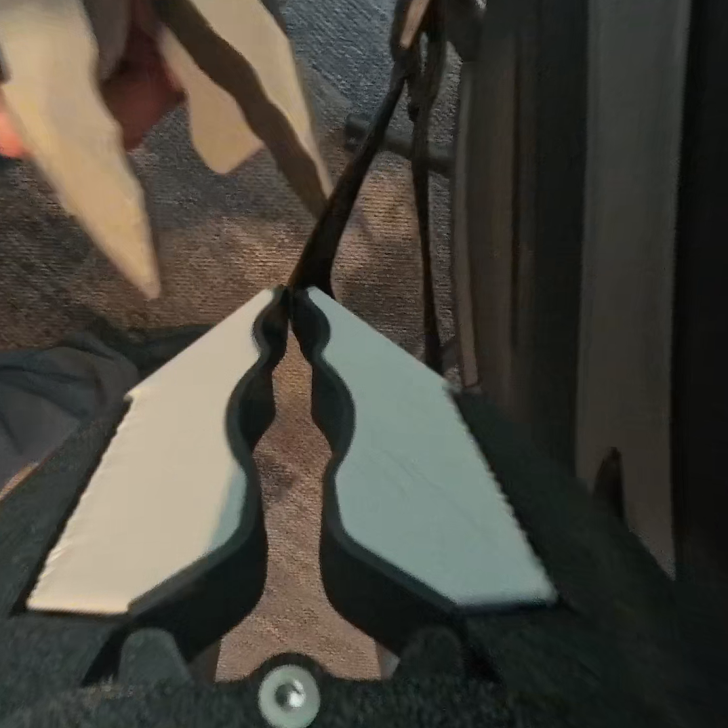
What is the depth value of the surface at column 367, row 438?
Its depth is about 8.9 cm.
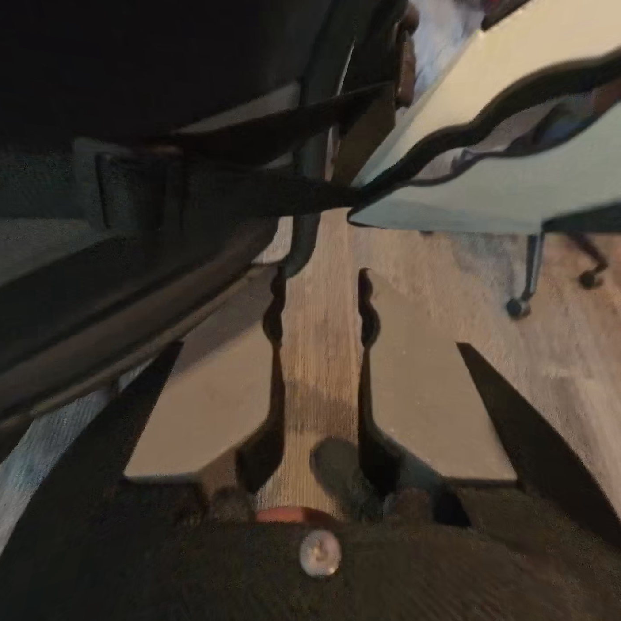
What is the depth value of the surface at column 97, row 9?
Its depth is about 19.4 cm.
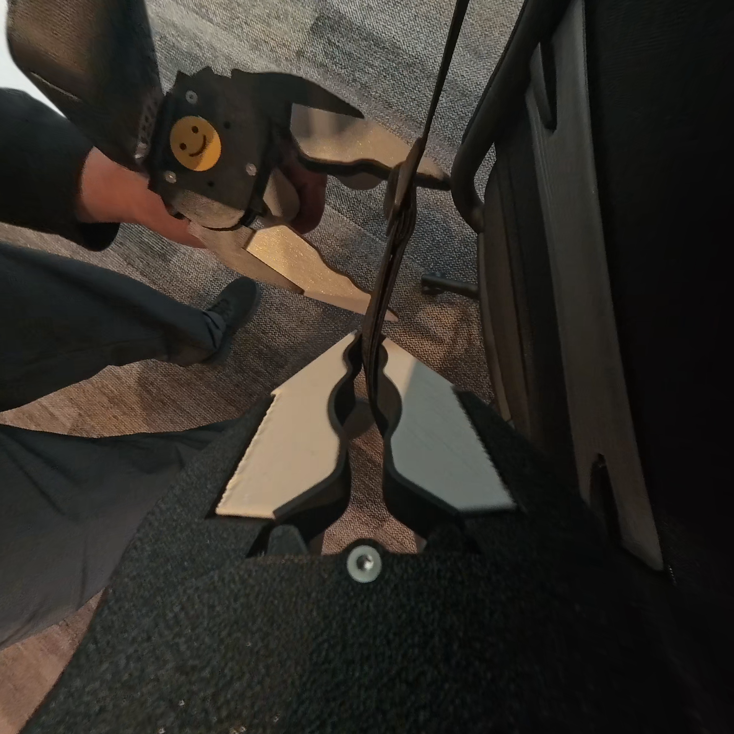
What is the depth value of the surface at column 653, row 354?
Its depth is about 18.9 cm.
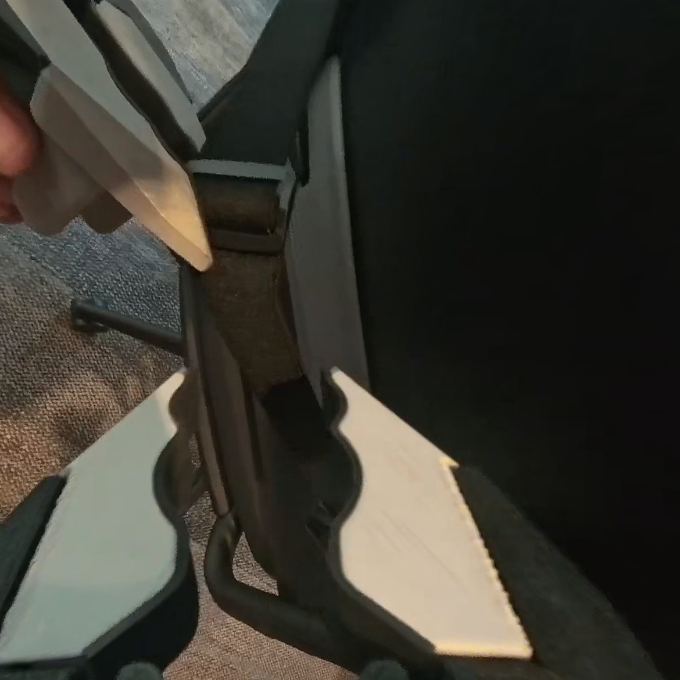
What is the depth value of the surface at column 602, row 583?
Its depth is about 19.4 cm.
